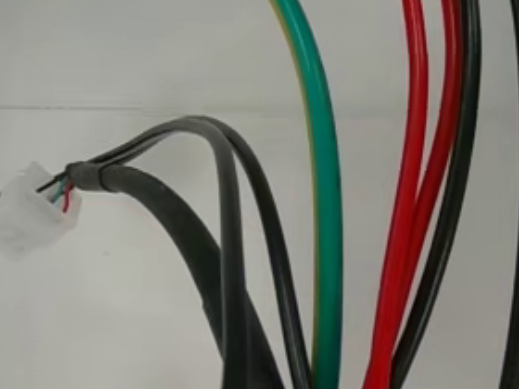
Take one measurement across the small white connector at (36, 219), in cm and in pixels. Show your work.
True size ≈ 2.4 cm
Edge pixels: (12, 180), (51, 243)
Size in pixels = √((51 - 12)² + (243 - 180)²) = 74 px
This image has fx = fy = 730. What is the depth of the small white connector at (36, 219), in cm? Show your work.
Distance = focal length × true size / size in pixels = 730 × 2.4 / 74 = 23.7 cm
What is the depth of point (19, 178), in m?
0.221
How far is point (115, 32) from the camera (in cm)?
22.9
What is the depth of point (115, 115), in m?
0.225
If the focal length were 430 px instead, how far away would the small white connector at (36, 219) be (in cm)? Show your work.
Distance = focal length × true size / size in pixels = 430 × 2.4 / 74 = 13.9 cm
